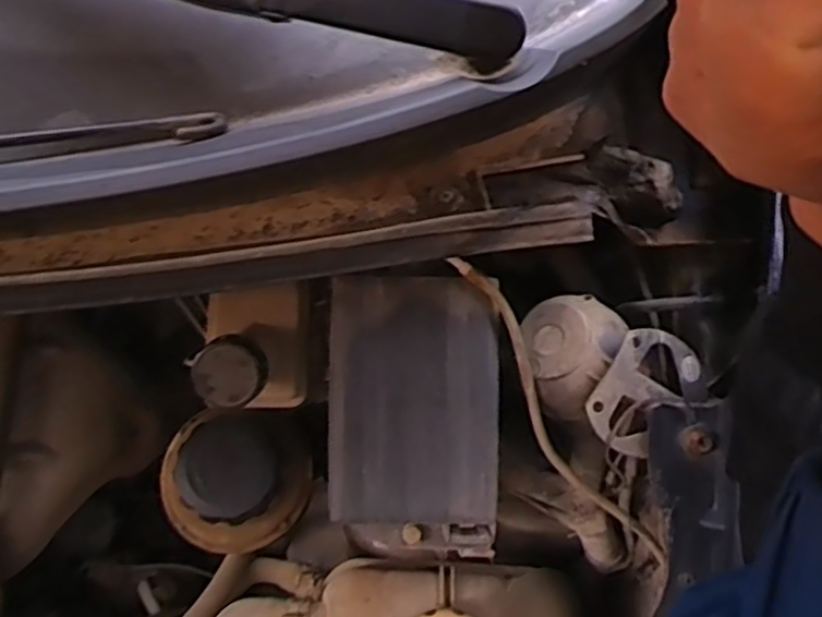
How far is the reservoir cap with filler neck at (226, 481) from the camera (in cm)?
45.2
